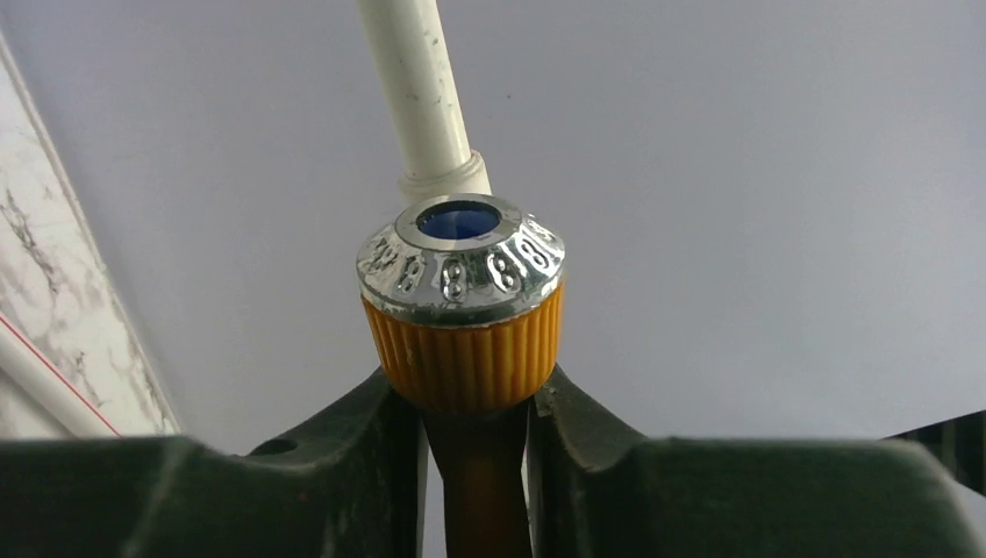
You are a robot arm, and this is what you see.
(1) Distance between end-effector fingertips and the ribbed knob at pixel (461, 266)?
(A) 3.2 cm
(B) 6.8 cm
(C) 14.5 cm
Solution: (B)
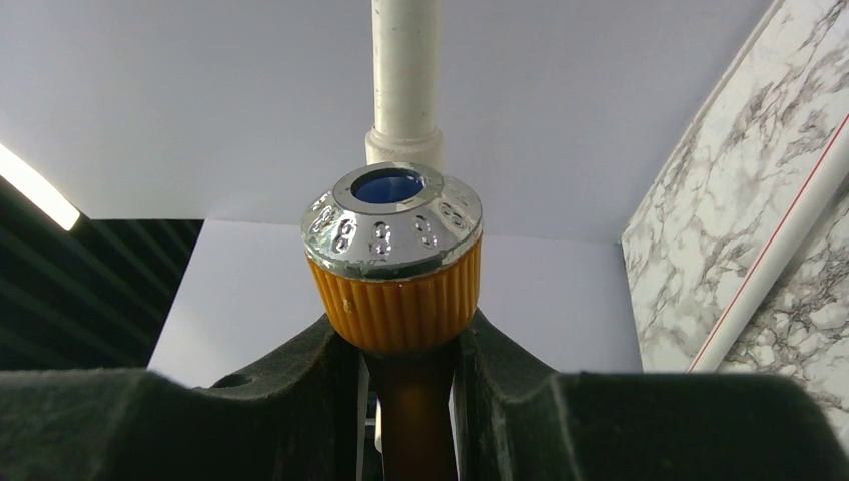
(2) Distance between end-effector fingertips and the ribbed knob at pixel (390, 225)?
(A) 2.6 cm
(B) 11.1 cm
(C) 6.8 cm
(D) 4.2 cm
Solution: (C)
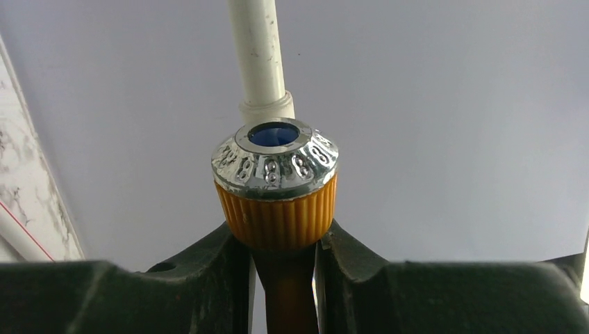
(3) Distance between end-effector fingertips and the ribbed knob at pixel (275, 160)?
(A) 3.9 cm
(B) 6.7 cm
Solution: (B)
